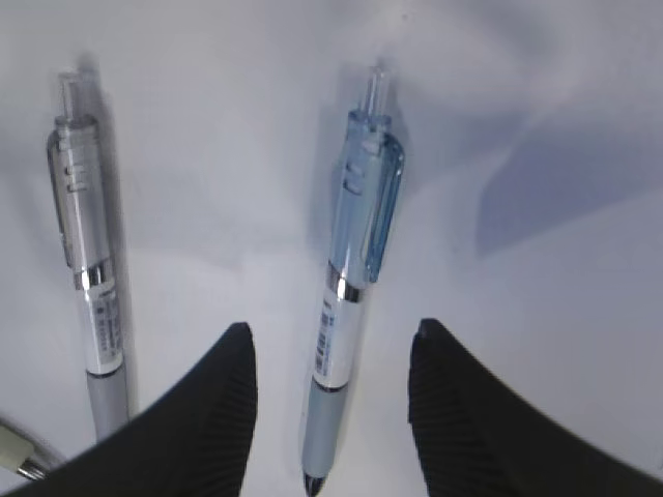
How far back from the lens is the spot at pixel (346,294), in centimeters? approximately 14 cm
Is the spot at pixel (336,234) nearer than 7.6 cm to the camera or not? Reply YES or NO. NO
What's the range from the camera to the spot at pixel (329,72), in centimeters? approximately 13 cm
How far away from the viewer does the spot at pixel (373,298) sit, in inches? approximately 6 in
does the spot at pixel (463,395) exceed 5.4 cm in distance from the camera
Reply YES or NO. YES
